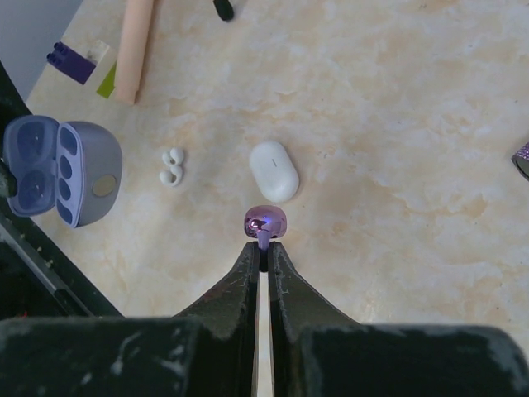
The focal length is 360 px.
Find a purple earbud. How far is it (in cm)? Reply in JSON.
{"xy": [264, 219], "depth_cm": 14.3}
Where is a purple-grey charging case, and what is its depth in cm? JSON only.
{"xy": [62, 157], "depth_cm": 19.6}
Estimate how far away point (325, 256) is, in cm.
32.8
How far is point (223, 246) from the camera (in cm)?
37.5
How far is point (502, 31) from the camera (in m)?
0.310
